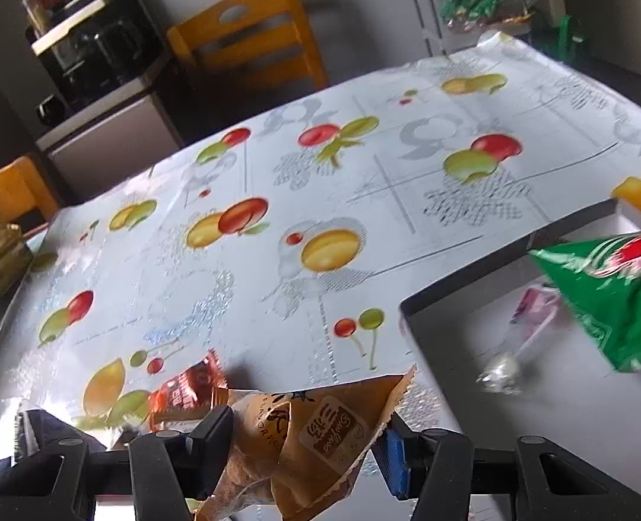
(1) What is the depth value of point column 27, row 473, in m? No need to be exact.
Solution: 0.06 m or so.
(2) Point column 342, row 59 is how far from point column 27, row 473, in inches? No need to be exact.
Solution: About 60 in, straight-line.
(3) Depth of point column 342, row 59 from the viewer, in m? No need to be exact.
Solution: 1.40 m.
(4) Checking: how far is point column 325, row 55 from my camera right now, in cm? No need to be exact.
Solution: 139 cm, roughly.
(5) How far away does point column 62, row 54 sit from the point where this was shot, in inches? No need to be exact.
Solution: 45 in, roughly.
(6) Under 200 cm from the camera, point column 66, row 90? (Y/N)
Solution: Y.
